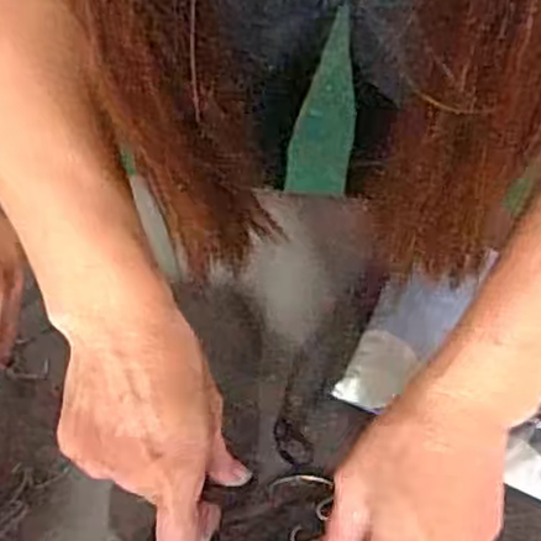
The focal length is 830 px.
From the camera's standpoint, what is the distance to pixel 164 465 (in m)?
0.366

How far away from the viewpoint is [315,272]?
1.575ft

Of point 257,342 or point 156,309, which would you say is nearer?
point 156,309

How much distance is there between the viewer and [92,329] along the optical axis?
1.180 feet

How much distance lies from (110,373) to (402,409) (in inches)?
5.01

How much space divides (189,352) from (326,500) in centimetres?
11.7

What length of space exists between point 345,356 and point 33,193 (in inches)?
7.73

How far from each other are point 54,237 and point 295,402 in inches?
6.61

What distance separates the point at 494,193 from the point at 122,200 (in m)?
0.149

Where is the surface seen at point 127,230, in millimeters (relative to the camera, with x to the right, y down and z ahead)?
(-58, -15, 350)

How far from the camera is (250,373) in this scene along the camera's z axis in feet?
1.502

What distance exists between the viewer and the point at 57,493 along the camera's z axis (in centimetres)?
43.6

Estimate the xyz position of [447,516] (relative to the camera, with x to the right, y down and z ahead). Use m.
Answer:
(0.073, 0.102, 0.330)

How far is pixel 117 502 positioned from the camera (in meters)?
0.430

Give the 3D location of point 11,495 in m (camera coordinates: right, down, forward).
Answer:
(-0.138, 0.120, 0.440)

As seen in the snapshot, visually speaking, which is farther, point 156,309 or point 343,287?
point 343,287

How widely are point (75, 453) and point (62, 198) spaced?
0.395ft

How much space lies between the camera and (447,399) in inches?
12.69

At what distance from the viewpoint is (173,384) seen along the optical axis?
0.366 metres

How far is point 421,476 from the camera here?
1.070 feet
